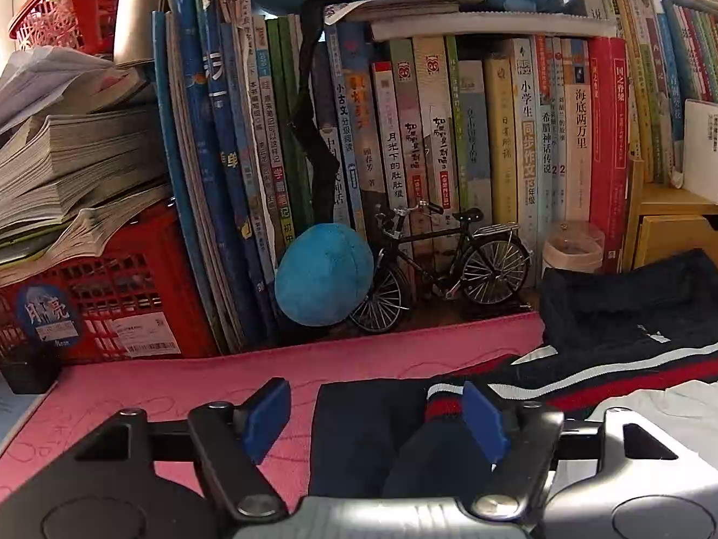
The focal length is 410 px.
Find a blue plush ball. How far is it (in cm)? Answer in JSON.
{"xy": [325, 271], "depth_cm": 27.1}
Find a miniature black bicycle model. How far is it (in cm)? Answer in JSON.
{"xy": [490, 263], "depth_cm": 33.1}
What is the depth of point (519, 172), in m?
0.323
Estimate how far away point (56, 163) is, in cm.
18.9
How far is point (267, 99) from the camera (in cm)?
25.5
